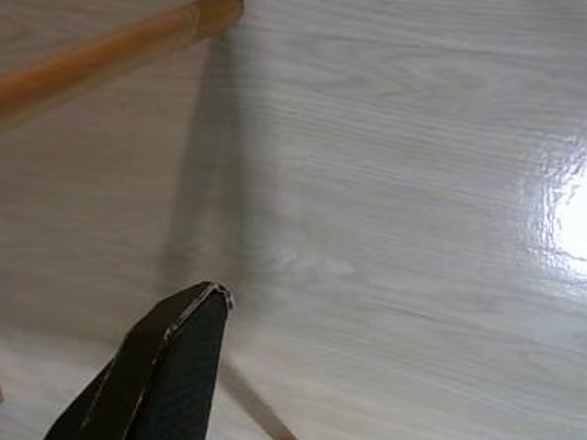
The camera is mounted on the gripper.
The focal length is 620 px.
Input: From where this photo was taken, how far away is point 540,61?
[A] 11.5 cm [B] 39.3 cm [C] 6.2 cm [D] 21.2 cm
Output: B
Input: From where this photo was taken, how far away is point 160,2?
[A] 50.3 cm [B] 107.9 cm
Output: A
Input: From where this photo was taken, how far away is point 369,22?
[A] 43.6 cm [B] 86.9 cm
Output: A
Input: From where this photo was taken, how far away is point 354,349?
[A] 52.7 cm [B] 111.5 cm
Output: A
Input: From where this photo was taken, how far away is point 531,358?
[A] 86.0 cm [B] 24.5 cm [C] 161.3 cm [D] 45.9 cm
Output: D
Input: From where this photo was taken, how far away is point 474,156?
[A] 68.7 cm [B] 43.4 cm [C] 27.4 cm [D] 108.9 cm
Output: B
